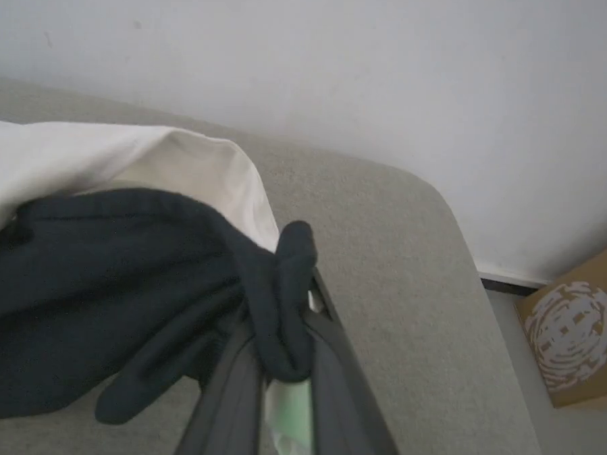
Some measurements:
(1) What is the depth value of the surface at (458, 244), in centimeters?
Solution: 40 centimeters
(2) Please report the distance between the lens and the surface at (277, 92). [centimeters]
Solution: 46 centimeters
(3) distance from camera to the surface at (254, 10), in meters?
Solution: 0.39 meters
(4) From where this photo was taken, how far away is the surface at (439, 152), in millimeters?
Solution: 533 millimeters
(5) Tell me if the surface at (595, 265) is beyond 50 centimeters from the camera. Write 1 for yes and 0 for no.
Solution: 1
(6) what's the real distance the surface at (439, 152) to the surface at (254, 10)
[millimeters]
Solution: 336 millimeters
